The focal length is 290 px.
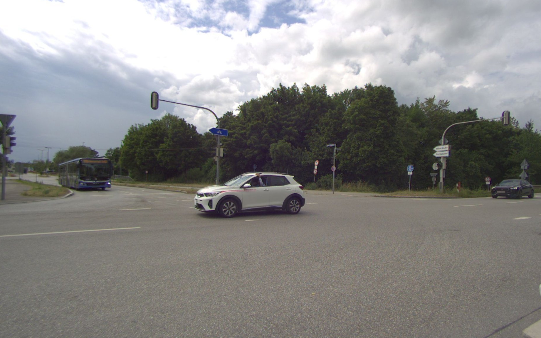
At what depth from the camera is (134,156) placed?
6669cm

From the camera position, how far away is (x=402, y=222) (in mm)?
8655

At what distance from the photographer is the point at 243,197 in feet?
32.0

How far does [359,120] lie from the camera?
3126 centimetres

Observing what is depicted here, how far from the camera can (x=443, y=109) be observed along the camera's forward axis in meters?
47.2

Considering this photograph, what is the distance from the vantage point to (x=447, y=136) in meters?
47.2

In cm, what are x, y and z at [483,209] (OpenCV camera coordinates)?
(884, 162, 1187)

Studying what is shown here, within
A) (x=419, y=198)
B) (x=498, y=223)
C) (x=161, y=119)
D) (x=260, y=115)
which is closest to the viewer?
(x=498, y=223)

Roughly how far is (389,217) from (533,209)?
8204 mm

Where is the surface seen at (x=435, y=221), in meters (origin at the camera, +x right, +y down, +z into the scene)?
(5.01, 1.56, 8.75)

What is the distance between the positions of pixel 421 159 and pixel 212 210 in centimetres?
3843

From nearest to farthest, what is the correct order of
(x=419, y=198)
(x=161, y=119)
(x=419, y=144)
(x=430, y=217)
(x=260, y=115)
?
1. (x=430, y=217)
2. (x=419, y=198)
3. (x=260, y=115)
4. (x=419, y=144)
5. (x=161, y=119)

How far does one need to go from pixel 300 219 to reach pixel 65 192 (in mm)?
17072

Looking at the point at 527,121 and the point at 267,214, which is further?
the point at 527,121

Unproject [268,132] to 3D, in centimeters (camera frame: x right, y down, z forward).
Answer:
(-26, -495, 4047)

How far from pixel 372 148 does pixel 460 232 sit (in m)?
24.0

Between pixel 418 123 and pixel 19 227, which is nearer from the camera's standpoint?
pixel 19 227

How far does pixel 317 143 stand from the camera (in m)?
39.2

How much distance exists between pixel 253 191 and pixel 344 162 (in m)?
24.0

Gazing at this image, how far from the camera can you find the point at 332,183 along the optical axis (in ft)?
83.3

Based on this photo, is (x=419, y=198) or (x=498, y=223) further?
(x=419, y=198)

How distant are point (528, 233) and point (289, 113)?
4117 centimetres

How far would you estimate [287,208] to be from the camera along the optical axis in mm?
11340
